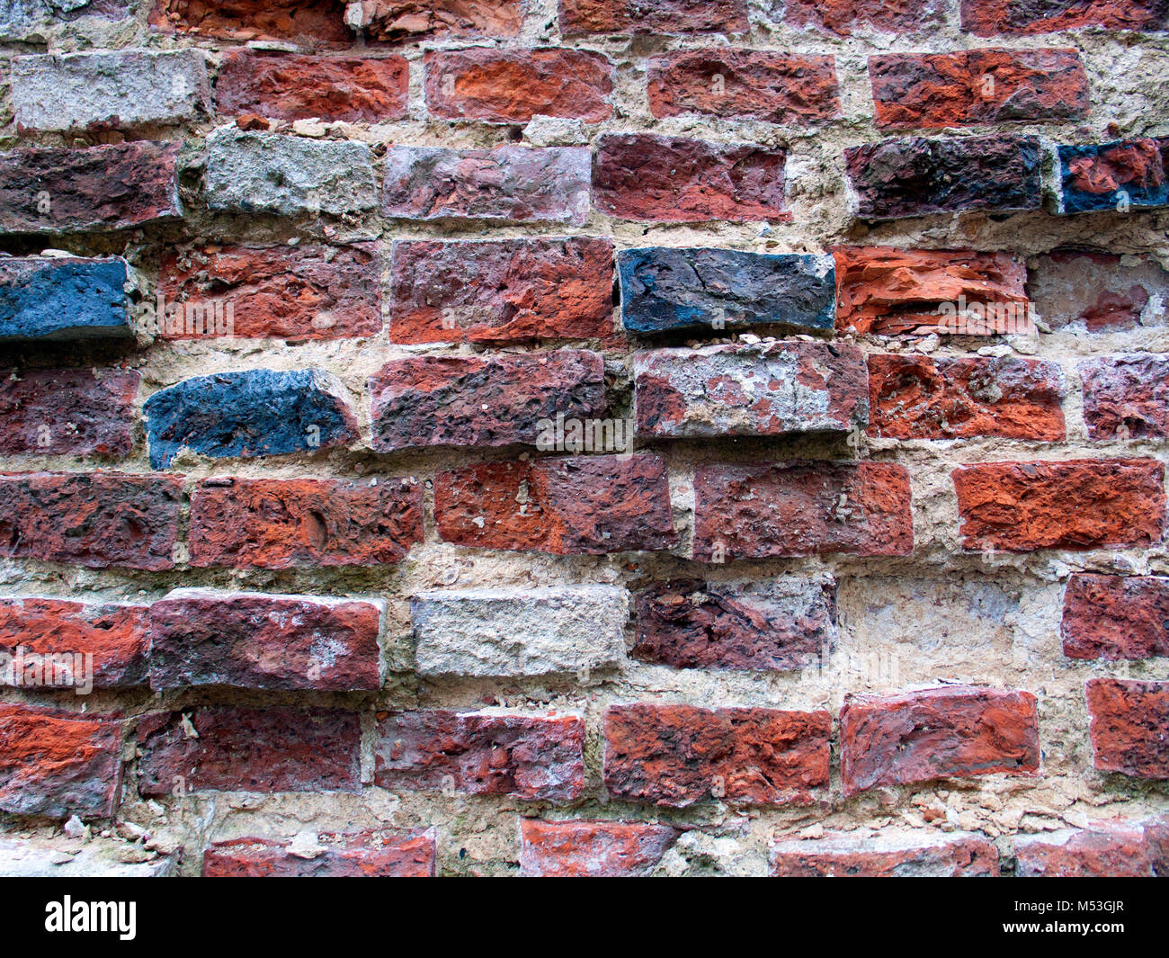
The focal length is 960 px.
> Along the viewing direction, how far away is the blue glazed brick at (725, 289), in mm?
roughly 674 millimeters
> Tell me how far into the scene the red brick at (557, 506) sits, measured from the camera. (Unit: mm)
roughly 684 millimeters
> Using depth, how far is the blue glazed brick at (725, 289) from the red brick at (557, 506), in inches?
roughly 7.6 inches
